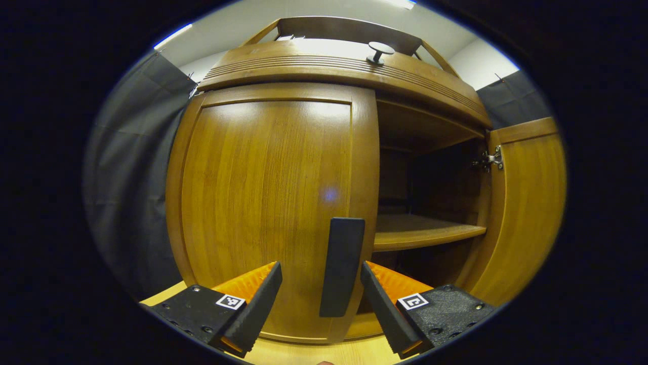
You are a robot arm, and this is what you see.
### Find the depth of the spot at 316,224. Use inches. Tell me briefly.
6.9 inches from the camera.

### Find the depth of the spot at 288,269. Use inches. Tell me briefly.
6.6 inches from the camera.

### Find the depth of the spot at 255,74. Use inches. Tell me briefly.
6.2 inches from the camera.

